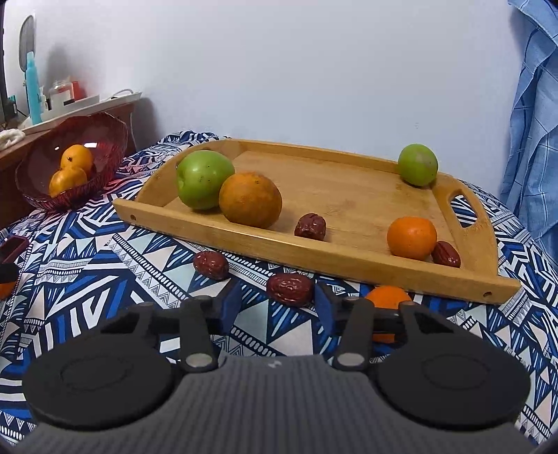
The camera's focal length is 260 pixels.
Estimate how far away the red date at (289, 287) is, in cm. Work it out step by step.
Actual size ~ 2.1 cm
Endpoints: (287, 306), (291, 273)
Size in pixels = sqrt((291 - 287)**2 + (306 - 273)**2) = 33 px
Depth = focal length * actual size / size in pixels = 260 * 2.1 / 33 = 16.5 cm
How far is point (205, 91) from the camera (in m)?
0.566
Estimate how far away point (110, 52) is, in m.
0.551
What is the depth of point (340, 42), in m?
0.429
